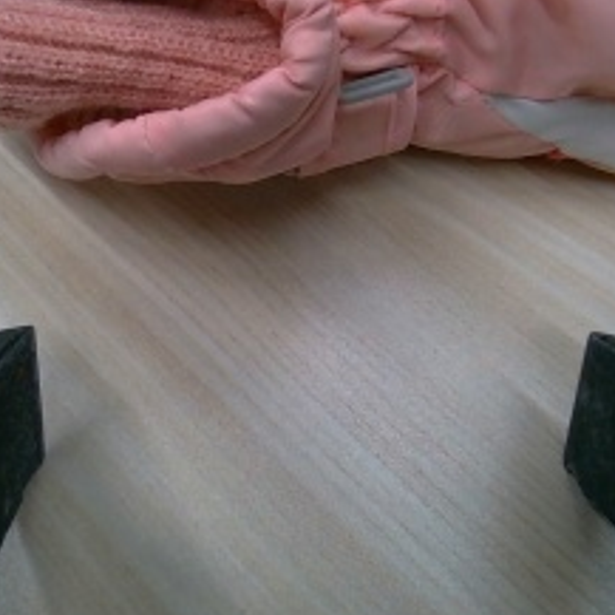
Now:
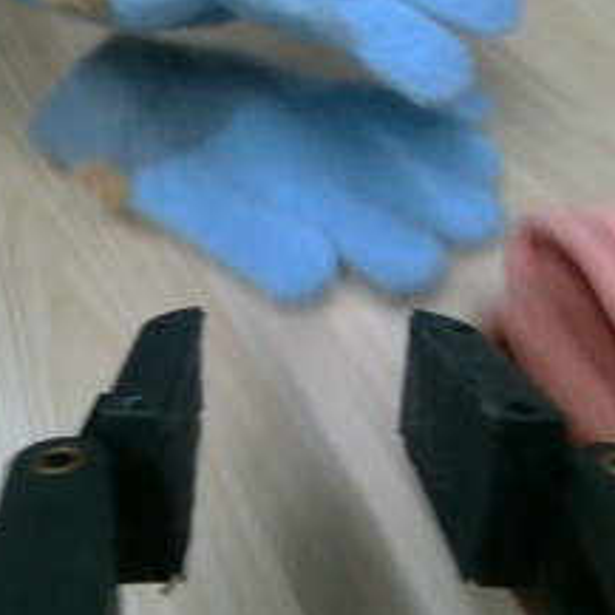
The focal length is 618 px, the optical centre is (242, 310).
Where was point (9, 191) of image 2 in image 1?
out of view
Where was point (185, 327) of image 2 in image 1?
on the gripper
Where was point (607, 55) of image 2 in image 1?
out of view
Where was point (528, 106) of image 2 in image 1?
out of view
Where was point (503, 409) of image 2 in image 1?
on the gripper
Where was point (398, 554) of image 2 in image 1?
out of view
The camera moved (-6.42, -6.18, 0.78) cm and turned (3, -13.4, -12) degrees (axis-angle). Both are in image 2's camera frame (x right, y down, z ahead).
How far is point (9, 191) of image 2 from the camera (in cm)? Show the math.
Same point in image 1: out of view, so can't triangulate
Estimated depth ≈ 19.1 cm
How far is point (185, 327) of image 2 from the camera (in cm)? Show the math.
Same point in image 1: it moves with the camera, so can't triangulate
Estimated depth ≈ 9.6 cm
